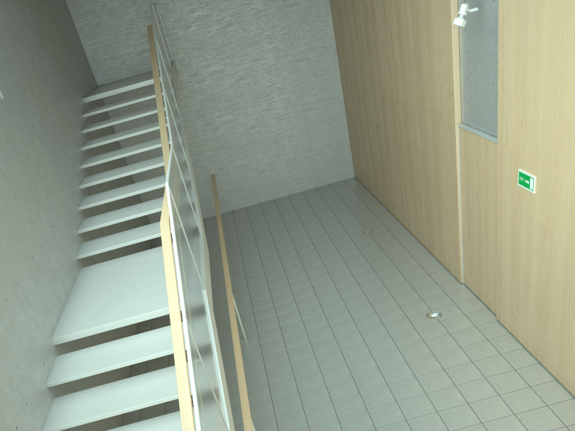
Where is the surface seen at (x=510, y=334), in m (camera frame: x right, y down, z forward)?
(2.57, 1.32, 6.22)

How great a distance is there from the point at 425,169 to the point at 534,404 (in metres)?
3.97

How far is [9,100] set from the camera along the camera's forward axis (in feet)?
21.1

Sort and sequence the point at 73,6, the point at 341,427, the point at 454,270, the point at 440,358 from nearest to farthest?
the point at 341,427, the point at 440,358, the point at 454,270, the point at 73,6

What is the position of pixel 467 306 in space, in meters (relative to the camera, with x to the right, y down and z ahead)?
(2.30, 1.12, 6.98)

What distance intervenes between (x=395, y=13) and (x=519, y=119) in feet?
11.3

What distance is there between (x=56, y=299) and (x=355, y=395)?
3.31 m

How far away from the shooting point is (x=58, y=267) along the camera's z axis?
19.7ft

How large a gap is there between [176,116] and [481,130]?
13.5ft

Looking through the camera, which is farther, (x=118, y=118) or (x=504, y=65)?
(x=118, y=118)

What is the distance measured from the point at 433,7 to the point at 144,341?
192 inches

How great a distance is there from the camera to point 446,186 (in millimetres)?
7509

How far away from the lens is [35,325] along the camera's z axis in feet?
16.1

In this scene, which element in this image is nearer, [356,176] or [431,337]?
[431,337]

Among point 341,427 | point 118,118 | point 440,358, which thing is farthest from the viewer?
point 118,118

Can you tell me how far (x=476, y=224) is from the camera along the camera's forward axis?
682cm

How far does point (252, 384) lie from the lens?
636 centimetres

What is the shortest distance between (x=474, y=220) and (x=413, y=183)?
2.16 meters

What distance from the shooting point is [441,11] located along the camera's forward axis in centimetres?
682

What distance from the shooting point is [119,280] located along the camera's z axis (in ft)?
20.1

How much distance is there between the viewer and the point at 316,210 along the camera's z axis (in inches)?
459

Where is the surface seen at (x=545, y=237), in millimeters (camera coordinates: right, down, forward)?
(2357, 207, 5202)

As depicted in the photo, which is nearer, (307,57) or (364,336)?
(364,336)
